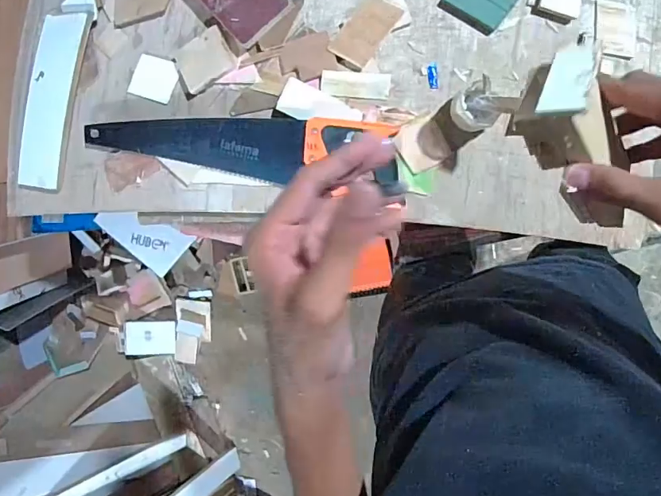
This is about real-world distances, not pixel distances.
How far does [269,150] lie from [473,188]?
300mm

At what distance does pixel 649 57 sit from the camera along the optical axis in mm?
596

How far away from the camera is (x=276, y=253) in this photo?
0.894 feet

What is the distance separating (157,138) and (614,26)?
71.3 centimetres

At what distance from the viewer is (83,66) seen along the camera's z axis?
749mm

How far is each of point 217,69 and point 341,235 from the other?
1.827 ft

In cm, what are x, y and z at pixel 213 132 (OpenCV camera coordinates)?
(-18.2, -17.8, 72.2)

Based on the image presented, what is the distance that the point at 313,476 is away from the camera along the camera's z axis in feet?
0.976

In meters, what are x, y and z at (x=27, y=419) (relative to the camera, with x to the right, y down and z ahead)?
(-0.948, 0.434, 1.208)

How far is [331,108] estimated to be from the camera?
2.214ft

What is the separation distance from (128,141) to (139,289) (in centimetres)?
93.5

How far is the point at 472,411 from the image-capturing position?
31.2 cm

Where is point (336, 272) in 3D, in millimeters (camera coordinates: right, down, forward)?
(3, 11, 233)

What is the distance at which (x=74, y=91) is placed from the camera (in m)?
0.742

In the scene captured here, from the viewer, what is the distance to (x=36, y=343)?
1.432 m

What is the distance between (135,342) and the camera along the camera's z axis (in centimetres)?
154.6

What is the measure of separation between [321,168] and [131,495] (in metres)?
1.592

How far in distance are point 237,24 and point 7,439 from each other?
4.046ft
